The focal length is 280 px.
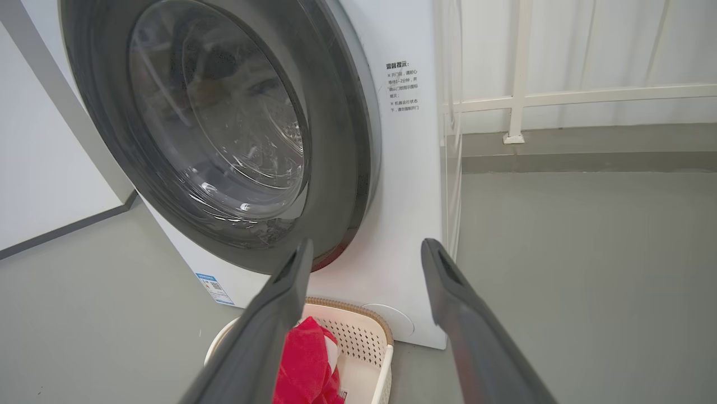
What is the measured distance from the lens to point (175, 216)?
0.490 m

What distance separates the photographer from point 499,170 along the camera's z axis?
3.288 feet

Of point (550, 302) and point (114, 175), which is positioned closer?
point (550, 302)

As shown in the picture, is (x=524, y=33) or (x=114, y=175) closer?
(x=524, y=33)

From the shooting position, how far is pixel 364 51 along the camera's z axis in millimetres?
276

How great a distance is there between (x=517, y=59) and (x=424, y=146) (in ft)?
2.921

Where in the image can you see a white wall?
(34, 168)

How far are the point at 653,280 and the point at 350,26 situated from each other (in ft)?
2.484

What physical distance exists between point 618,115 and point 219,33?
1.327 meters

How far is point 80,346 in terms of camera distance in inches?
27.58

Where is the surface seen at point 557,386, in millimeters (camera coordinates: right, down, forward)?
(322, 300, 423)

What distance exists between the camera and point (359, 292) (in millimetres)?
483

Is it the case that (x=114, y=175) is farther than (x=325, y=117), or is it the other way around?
(x=114, y=175)

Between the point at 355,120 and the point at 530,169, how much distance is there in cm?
92.6

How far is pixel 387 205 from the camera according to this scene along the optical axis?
0.366m

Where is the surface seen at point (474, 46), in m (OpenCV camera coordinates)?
(0.433, -0.563, 0.994)

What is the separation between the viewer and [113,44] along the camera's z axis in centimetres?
35.1

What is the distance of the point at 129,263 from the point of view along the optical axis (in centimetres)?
99.0
